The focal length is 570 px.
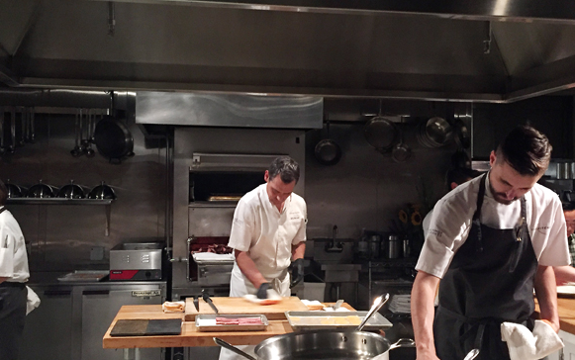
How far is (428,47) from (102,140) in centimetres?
429

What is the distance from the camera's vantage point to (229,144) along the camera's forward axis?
5.33 meters

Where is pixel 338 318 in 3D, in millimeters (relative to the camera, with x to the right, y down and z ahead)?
(274, 742, 3066)

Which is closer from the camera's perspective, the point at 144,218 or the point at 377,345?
the point at 377,345

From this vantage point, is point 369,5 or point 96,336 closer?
point 369,5

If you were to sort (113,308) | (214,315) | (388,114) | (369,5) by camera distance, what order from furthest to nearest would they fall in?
(388,114)
(113,308)
(214,315)
(369,5)

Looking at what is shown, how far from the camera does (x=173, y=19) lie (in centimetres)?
185

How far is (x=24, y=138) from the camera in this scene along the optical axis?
18.5 feet

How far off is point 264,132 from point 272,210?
1401 millimetres

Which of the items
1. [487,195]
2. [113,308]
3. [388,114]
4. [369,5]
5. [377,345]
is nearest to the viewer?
[369,5]

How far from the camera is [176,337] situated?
2.86 meters

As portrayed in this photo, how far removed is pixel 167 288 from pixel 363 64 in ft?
12.7

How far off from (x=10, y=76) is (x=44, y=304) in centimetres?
386

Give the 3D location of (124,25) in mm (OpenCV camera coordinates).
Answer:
(-528, -500, 1838)

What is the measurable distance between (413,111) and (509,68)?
3895mm

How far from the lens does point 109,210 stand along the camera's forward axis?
19.6ft

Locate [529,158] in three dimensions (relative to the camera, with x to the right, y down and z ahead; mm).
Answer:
(842, -74, 2006)

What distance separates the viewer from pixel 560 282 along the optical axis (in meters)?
3.35

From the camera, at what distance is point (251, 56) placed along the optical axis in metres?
1.92

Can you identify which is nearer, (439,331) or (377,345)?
(377,345)

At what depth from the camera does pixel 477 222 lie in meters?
2.29

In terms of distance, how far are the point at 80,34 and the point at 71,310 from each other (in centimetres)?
388

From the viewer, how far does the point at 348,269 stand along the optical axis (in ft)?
18.5
